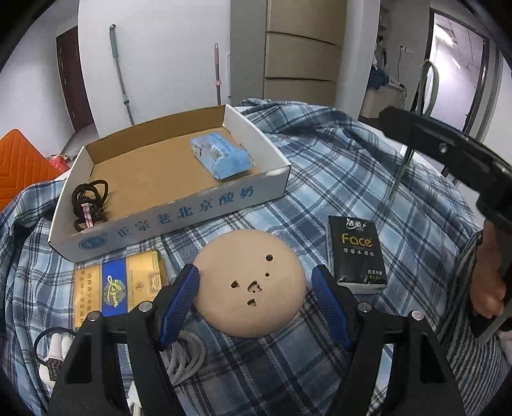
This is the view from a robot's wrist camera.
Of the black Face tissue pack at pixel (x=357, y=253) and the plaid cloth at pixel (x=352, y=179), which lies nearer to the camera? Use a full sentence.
Of the black Face tissue pack at pixel (x=357, y=253) and the plaid cloth at pixel (x=352, y=179), the lower depth value goes to the black Face tissue pack.

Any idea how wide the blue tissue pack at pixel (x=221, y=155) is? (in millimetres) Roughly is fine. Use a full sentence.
In reality, the blue tissue pack at pixel (x=221, y=155) is 41 mm wide.

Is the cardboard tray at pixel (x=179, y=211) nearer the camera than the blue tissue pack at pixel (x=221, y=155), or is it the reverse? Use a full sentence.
Of the blue tissue pack at pixel (x=221, y=155) and the cardboard tray at pixel (x=179, y=211), the one nearer the lens is the cardboard tray.

